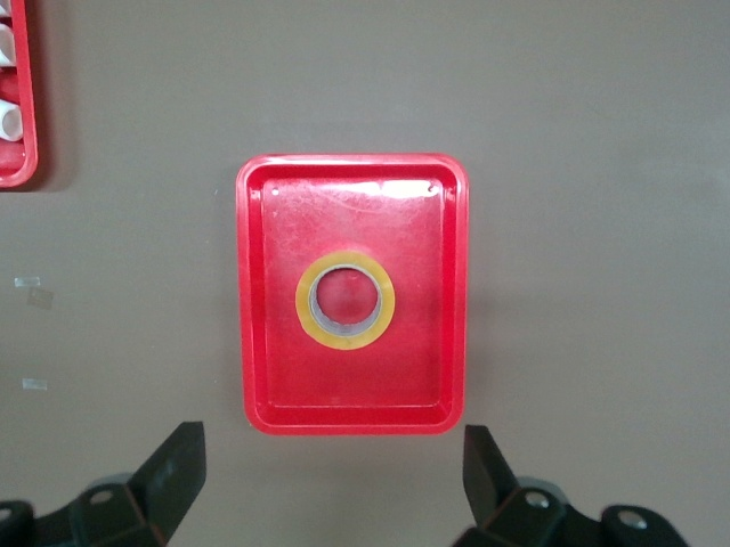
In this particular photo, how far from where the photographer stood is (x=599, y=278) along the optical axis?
1.774ft

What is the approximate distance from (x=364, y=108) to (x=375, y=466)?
1.466ft

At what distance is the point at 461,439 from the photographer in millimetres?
564

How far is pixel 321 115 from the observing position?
0.520 metres

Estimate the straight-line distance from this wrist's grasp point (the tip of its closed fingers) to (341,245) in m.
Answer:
0.384

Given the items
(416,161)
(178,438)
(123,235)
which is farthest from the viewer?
(123,235)

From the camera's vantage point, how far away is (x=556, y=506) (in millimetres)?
103

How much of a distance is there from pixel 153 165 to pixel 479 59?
0.406 meters

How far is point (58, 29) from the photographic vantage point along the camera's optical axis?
1.668 ft

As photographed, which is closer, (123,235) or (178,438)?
(178,438)

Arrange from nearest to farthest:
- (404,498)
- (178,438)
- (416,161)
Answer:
(178,438)
(416,161)
(404,498)

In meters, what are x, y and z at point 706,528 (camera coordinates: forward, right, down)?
(0.578, 0.445, 0.333)

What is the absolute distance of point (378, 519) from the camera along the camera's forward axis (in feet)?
1.892

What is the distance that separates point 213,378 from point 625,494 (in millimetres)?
555

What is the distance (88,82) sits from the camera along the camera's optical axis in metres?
0.515

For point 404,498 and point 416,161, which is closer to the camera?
point 416,161

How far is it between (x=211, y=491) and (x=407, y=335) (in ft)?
1.080

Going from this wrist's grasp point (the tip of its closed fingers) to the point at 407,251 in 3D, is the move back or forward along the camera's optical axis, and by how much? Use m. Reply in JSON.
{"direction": "forward", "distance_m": 0.371}

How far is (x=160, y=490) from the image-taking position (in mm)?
118

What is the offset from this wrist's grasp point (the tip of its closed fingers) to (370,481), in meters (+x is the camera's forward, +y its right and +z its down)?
(0.407, 0.013, 0.208)

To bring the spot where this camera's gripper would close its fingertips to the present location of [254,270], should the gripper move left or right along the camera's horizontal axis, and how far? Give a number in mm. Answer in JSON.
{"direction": "left", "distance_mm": 122}

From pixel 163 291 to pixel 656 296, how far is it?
2.003 feet

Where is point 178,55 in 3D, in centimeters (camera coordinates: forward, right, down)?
(51.2, -22.2, -25.8)

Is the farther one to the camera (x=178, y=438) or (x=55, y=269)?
(x=55, y=269)

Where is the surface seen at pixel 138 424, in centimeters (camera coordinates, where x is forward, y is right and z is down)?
(56.2, -29.5, 19.2)

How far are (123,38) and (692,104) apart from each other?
0.673 meters

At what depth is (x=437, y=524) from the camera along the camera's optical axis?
577mm
